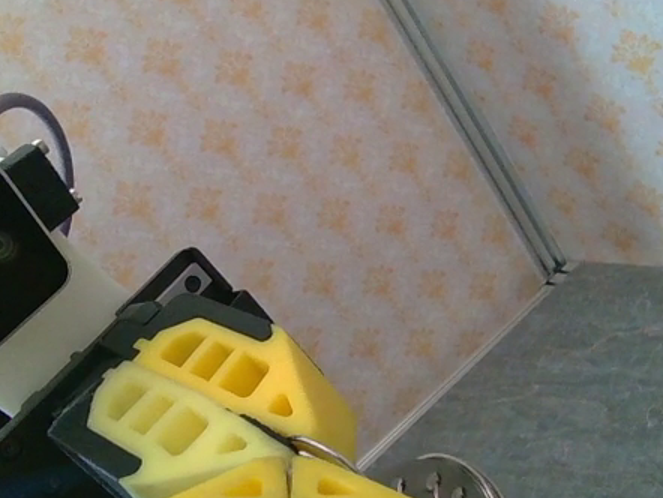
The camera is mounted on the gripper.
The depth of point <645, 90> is 66.4 centimetres.
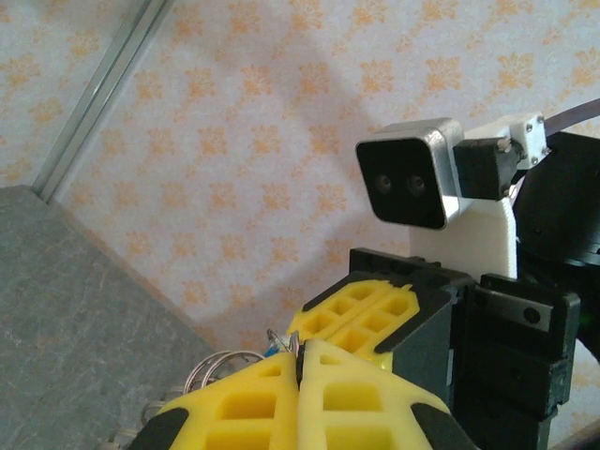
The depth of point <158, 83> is 61.2 centimetres.
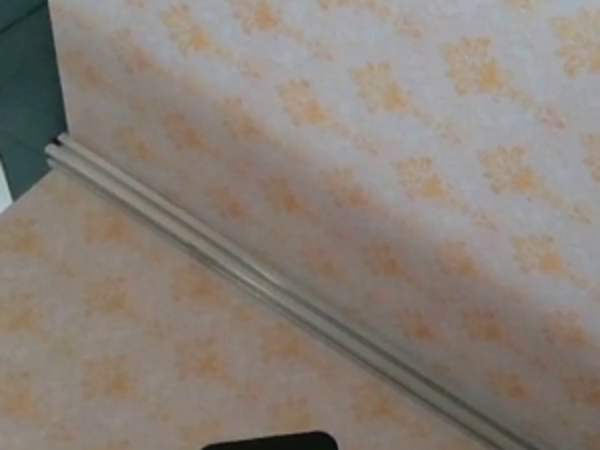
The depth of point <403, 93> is 62.2 centimetres.
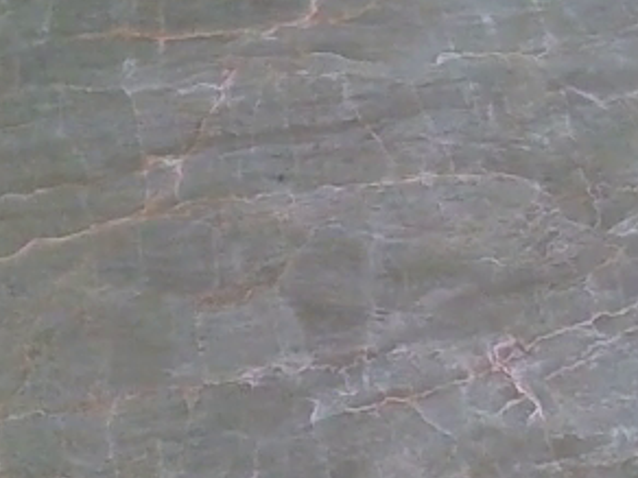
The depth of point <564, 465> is 17.2 centimetres.
